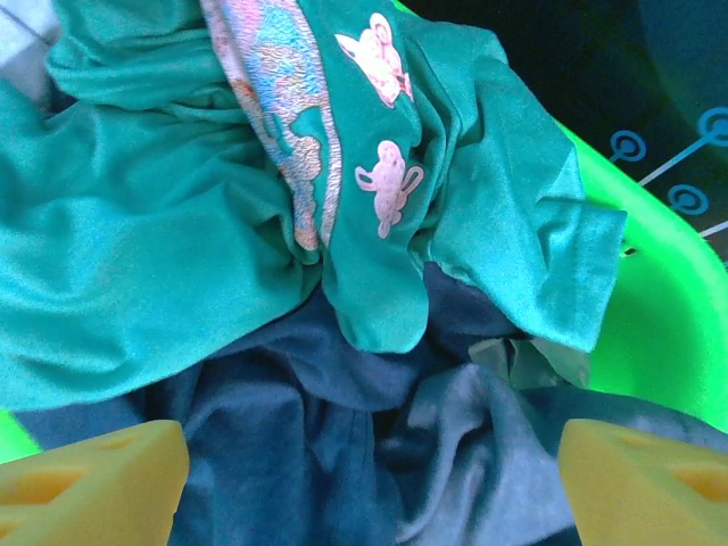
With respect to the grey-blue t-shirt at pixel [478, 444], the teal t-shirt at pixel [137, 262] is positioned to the left in the frame.
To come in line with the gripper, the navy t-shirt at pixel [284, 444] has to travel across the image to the right.
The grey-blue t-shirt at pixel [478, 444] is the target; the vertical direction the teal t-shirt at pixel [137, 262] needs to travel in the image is down.
